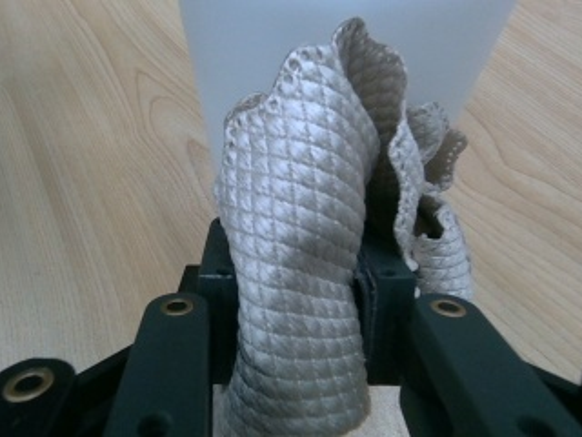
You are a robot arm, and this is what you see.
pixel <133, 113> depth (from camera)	22.2 cm
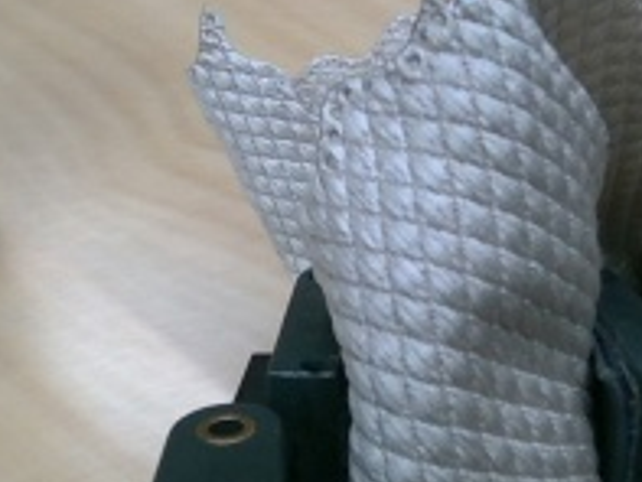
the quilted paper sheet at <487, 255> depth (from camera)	7.0 cm
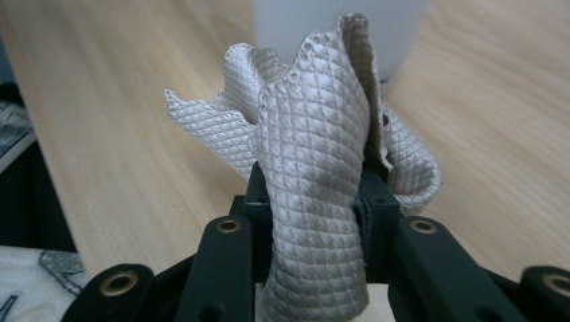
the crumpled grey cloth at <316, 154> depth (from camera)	7.1 cm
